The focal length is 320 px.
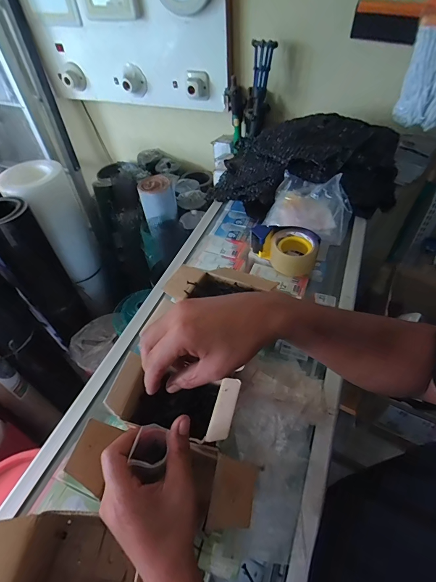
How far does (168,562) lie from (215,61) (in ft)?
4.29

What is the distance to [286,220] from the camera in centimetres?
73.3

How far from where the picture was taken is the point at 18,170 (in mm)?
1209

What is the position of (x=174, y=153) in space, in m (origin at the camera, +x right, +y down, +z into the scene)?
(-0.217, -0.685, 1.600)

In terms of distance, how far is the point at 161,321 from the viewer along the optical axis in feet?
1.04

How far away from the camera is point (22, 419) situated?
4.371 ft

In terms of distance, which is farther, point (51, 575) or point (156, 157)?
point (156, 157)

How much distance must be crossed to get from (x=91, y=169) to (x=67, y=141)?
0.18 metres

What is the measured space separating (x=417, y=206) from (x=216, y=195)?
79.2 centimetres

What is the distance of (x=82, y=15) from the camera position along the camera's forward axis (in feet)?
3.82

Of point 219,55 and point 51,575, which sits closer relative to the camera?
point 51,575

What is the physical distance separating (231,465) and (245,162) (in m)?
0.81

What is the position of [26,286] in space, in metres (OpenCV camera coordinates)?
(-0.716, -0.018, 1.199)

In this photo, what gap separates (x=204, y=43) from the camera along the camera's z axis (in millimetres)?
1067

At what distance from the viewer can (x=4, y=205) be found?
1.08 m

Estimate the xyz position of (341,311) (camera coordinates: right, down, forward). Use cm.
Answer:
(14.1, 2.3, 36.7)

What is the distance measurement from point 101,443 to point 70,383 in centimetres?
137.9

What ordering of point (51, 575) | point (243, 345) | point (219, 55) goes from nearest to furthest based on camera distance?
point (243, 345), point (51, 575), point (219, 55)

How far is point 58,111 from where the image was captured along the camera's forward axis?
58.57 inches

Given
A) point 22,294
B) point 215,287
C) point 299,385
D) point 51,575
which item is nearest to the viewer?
point 51,575

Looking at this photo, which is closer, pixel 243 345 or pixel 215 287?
pixel 243 345

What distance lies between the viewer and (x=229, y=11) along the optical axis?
1.04 metres

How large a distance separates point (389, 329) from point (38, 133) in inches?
64.81
